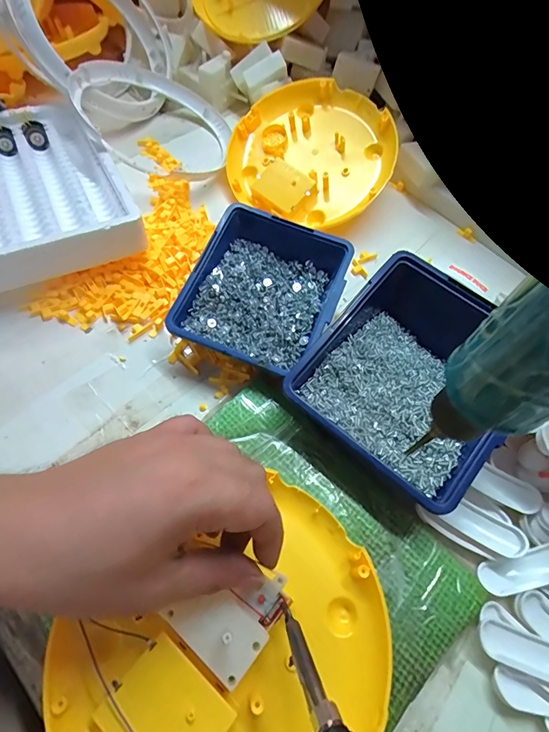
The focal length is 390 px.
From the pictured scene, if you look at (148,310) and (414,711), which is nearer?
(414,711)

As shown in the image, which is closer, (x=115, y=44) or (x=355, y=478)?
(x=355, y=478)

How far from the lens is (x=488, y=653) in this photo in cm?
25.3

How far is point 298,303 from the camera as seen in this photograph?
0.35 meters

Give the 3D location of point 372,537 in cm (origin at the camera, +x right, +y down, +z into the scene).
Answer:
(7.0, 12.3, 28.3)

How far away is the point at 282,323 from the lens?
1.099 ft

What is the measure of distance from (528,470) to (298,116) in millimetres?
437

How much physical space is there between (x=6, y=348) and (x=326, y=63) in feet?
1.74

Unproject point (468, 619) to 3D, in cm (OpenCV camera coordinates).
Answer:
(13.0, 17.0, 26.3)

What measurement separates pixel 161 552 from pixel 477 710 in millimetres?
240

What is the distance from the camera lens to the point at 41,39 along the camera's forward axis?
432mm

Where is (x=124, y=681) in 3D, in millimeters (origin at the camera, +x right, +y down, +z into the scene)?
(-80, 168, 209)

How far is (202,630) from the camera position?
0.21 metres

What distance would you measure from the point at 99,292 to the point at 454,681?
1.345 feet

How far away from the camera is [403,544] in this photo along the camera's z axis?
0.28 meters

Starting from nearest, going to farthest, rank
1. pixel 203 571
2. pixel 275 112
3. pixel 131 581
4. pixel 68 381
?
pixel 131 581 < pixel 203 571 < pixel 68 381 < pixel 275 112

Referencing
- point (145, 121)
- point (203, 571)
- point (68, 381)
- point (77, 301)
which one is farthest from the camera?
point (145, 121)

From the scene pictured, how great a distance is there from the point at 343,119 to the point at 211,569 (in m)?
0.51

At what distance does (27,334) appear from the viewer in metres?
0.35

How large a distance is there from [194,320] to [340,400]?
0.14 meters

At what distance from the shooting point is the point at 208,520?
0.590 feet

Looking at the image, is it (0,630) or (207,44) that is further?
(207,44)

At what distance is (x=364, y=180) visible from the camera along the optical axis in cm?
45.6
